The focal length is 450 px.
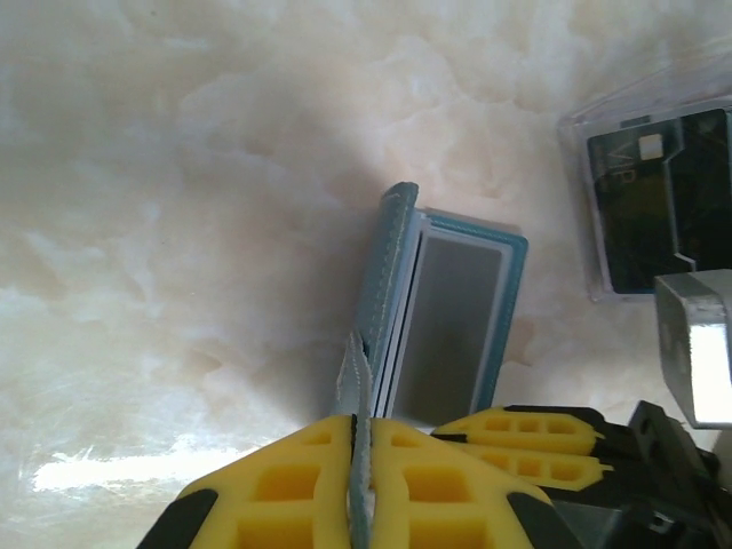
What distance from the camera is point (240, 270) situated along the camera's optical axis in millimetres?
163

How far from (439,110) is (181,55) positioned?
0.338ft

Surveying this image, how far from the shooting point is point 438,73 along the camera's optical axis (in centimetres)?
18.7

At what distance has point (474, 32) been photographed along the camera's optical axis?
0.192m

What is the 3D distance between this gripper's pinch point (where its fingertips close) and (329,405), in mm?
97

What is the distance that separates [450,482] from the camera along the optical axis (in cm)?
7.0

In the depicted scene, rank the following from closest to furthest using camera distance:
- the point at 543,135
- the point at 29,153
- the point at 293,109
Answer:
the point at 29,153 → the point at 293,109 → the point at 543,135

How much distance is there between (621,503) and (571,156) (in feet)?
0.536

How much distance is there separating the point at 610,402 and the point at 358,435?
259mm

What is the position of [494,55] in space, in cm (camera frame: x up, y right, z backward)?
(9.9, 6.1, -19.9)

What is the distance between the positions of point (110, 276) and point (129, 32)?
7.6 centimetres

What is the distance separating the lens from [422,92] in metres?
0.185

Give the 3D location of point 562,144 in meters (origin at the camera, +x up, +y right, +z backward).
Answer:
(0.067, 0.102, -0.225)

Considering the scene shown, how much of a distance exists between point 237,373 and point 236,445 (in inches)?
1.14

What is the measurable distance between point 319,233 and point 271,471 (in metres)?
0.115

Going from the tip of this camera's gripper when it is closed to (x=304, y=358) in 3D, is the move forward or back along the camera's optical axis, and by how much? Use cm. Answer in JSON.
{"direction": "forward", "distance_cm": 8.7}

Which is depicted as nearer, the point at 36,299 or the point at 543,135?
the point at 36,299

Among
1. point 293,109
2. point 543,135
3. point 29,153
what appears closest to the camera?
point 29,153

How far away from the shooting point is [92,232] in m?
0.140

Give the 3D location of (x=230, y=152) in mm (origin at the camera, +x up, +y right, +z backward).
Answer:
(43, -44, -155)

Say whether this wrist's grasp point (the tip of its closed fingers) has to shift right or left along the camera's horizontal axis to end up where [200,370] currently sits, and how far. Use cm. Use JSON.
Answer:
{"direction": "left", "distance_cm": 5.8}

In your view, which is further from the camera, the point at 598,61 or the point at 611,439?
the point at 598,61

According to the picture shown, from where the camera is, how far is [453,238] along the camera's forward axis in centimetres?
20.3

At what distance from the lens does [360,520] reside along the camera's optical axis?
6.1cm

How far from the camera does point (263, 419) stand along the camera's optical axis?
17.6cm

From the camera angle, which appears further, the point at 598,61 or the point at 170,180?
the point at 598,61

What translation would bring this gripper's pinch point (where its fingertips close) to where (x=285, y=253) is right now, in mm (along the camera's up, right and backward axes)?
(44, -28, -76)
